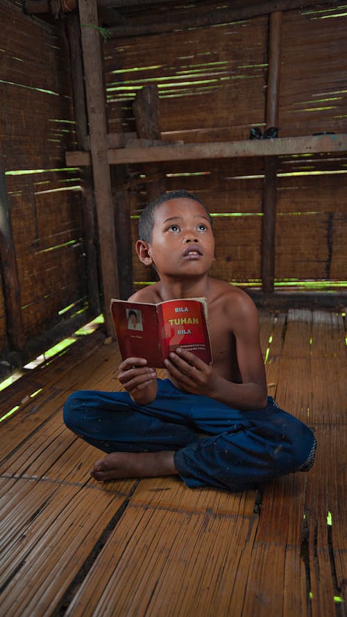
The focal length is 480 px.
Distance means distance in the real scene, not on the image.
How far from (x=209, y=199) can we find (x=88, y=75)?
1625 millimetres

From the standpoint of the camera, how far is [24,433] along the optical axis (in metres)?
2.34

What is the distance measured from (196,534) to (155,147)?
267 centimetres

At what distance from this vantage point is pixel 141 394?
1.75 m

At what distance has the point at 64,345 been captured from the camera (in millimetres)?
3770

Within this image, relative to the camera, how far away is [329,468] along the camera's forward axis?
193cm

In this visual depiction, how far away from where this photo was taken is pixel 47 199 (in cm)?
365

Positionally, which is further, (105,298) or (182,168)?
(182,168)

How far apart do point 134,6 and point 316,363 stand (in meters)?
3.29

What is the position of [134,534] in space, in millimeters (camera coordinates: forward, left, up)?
(1588, 131, -753)

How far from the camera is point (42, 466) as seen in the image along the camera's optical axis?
2.04 metres

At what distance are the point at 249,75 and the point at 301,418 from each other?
304 cm

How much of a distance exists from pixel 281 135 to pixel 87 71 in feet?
5.83

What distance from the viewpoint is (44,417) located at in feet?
8.21

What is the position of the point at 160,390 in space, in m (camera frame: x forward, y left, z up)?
(2.06, 0.06, -0.35)

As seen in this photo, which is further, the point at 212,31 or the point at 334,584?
the point at 212,31

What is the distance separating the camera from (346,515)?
165cm

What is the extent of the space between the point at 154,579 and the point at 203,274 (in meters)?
1.05

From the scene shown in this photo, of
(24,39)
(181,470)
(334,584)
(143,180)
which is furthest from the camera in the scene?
(143,180)

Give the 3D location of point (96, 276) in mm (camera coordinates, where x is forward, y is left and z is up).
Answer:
(4312, 700, 289)

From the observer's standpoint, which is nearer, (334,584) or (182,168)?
(334,584)

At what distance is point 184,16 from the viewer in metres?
3.98

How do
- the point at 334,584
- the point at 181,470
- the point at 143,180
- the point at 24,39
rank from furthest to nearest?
1. the point at 143,180
2. the point at 24,39
3. the point at 181,470
4. the point at 334,584
